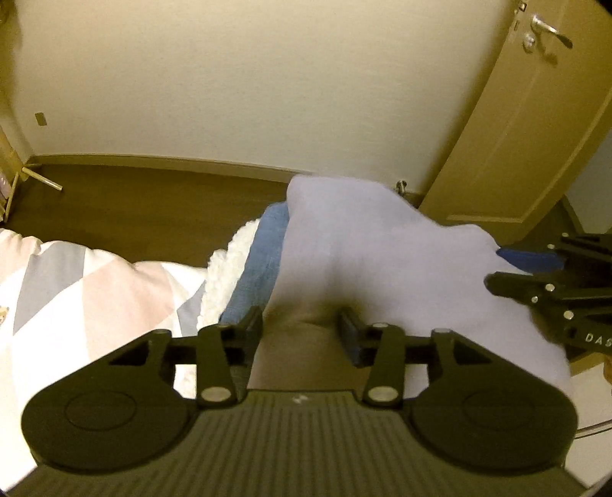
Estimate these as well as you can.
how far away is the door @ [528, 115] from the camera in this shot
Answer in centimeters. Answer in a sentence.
The camera sees the door @ [528, 115] at a depth of 61.9 centimeters.
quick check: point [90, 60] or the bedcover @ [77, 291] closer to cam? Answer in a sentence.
Measured from the camera, the closer of point [90, 60] and the bedcover @ [77, 291] is the bedcover @ [77, 291].
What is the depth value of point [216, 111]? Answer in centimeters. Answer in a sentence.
From the viewpoint of this photo, point [216, 111] is 105.4 centimeters away.
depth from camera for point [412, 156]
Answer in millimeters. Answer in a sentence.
The range from the camera to point [412, 156] is 1178 millimeters.
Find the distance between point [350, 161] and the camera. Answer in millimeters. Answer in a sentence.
Relative to the camera, point [350, 161] sits at a depth of 1239 millimeters.
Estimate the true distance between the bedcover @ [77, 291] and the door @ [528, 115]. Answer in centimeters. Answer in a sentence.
As the crow flies, the bedcover @ [77, 291] to the door @ [528, 115] is 115.8 centimeters.
